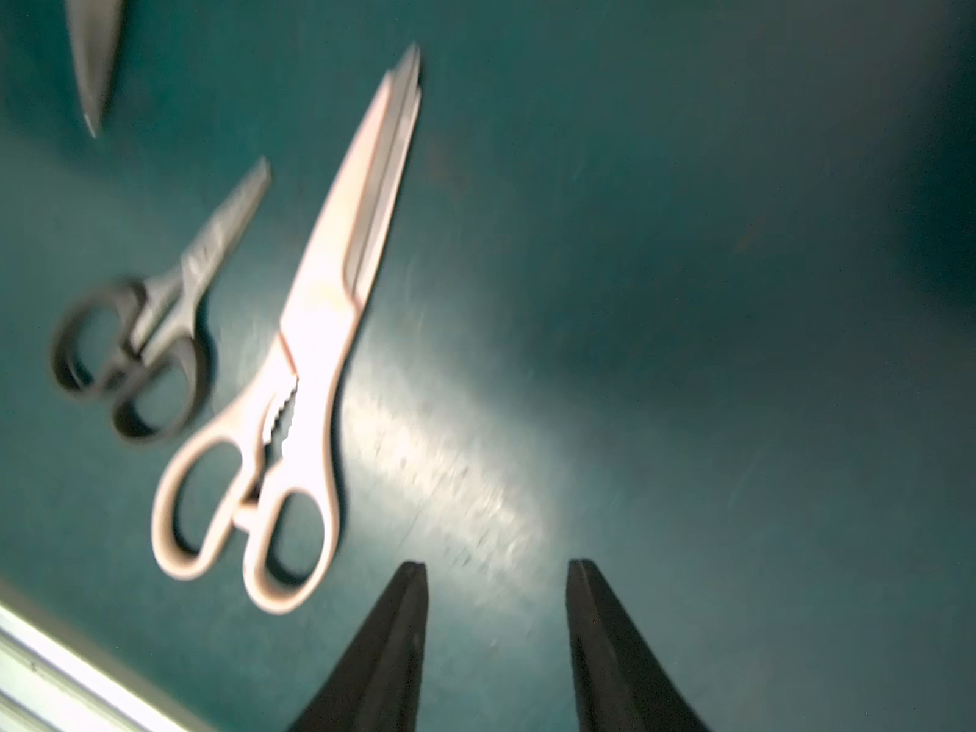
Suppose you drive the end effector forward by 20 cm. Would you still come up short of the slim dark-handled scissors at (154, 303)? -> No
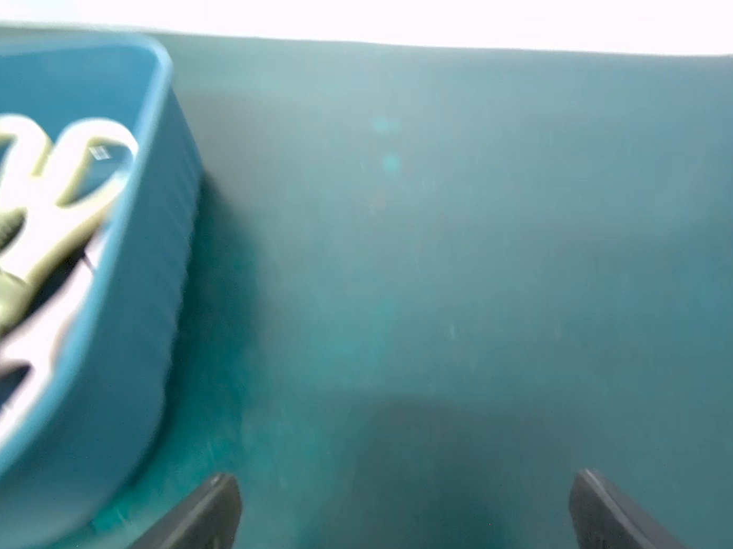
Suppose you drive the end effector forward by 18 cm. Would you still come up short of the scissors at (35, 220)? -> No
